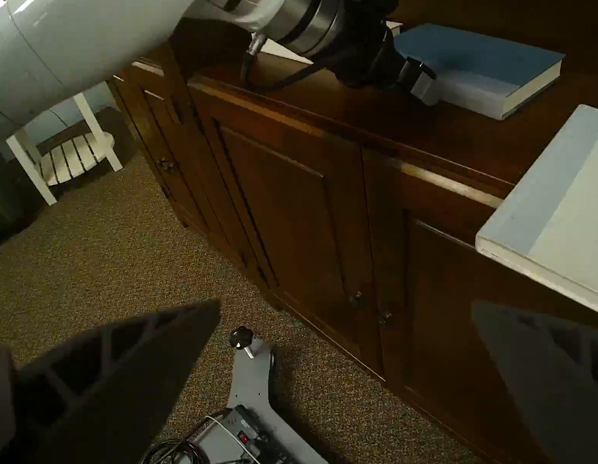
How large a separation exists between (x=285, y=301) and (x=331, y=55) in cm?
81.1

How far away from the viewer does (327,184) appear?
1.685 ft

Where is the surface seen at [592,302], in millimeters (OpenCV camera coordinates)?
(187, 48, 209)

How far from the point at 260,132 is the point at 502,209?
0.396 metres

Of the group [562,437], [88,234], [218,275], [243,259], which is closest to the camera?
[562,437]

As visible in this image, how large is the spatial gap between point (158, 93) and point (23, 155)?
139.6 cm

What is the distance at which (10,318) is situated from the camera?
4.623 feet

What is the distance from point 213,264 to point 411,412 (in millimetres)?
853

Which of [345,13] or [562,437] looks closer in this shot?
[562,437]

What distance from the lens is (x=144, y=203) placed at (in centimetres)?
177.3

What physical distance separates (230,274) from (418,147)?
1074 mm

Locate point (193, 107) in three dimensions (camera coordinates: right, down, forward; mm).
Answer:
(-203, -232, 703)

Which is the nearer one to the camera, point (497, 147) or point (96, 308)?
point (497, 147)

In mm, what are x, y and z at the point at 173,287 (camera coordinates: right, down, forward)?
(-451, 201, 1372)

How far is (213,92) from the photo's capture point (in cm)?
61.4

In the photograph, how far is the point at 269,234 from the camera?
82.1 cm

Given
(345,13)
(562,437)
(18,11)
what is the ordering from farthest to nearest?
1. (345,13)
2. (18,11)
3. (562,437)

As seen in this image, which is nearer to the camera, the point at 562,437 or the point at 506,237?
the point at 562,437

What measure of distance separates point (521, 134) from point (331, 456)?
0.840 m

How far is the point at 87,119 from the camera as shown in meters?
1.850

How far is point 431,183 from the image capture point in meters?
0.361

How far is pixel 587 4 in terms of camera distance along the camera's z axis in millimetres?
368

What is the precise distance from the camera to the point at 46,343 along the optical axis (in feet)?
4.250
